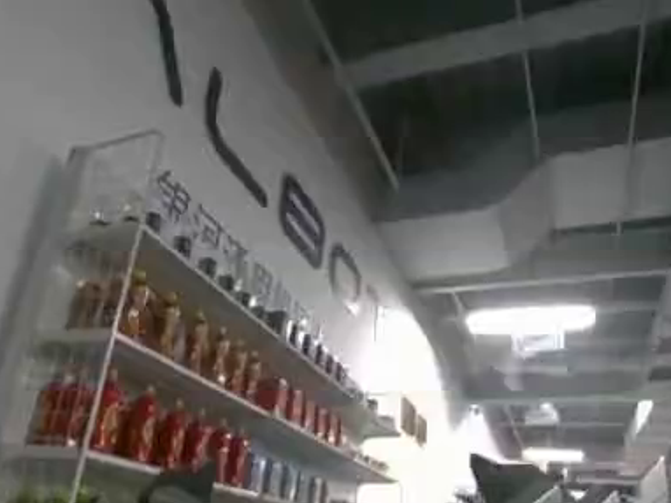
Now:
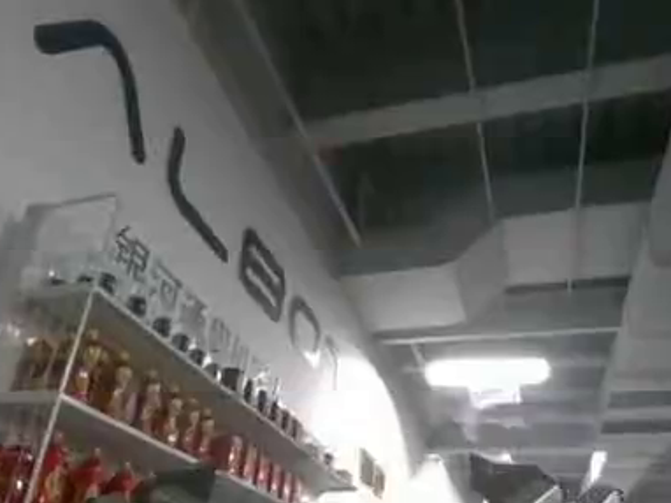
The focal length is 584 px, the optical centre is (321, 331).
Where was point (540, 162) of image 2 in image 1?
[590, 95]
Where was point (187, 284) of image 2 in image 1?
[228, 228]
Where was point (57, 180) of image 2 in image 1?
[98, 122]
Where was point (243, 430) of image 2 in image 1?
[289, 373]
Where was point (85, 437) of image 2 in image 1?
[139, 374]
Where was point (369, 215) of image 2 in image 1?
[408, 157]
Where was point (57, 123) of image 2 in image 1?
[95, 64]
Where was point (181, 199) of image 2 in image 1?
[220, 143]
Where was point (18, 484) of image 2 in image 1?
[78, 418]
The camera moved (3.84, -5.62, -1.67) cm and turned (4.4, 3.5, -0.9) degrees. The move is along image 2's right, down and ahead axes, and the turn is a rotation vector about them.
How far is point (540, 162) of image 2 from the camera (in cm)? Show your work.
In image 1: (590, 95)
Lens distortion: small
Without the rotation = (590, 95) rotated by (-4.4, -3.5, 0.9) degrees = (545, 155)
Shift in y = 155 - 162 = -7 px, too small to triangulate
Depth by eye ≈ 440.5 cm
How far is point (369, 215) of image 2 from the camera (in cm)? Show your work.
In image 1: (408, 157)
Lens distortion: small
Without the rotation = (408, 157) rotated by (-4.4, -3.5, 0.9) degrees = (373, 207)
Shift in y = 207 - 215 = -8 px, too small to triangulate
Depth by eye ≈ 511.6 cm
